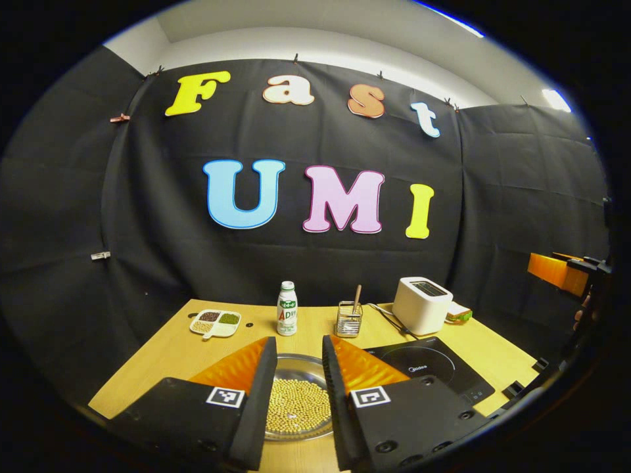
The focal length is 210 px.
Operator: How much farther off is point 413,193 than point 217,311, in mm?
Robot: 287
Operator: How far does the wooden counter @ 158,359 lie from the point of view of this shot, in mm?
Robot: 356
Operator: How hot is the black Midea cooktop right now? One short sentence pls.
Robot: I can't tell its temperature from a photo.
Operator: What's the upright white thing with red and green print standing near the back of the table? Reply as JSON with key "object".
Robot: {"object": "bottle"}
Operator: How far is it from point 312,331 over to point 217,311, in mm?
Robot: 356
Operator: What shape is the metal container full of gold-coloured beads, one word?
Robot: Round
Operator: How far is point 284,251 away from the wooden counter @ 158,359, in mm?
Robot: 670
